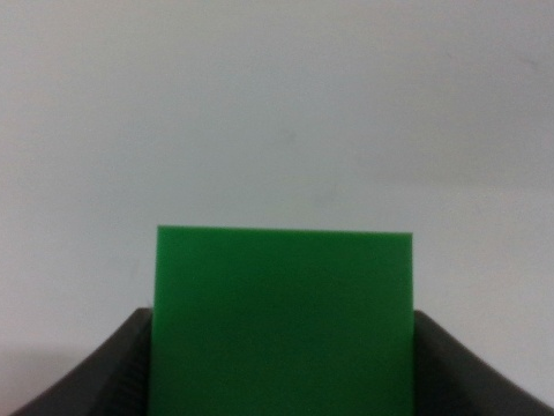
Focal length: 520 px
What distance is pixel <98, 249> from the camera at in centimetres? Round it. 27 cm
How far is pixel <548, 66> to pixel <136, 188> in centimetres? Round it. 23 cm
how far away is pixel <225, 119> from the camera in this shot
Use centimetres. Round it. 28 cm
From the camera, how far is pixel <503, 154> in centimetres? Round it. 28 cm
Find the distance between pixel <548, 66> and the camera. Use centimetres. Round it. 29 cm
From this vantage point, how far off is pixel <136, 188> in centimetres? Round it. 28 cm
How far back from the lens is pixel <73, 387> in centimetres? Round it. 8 cm
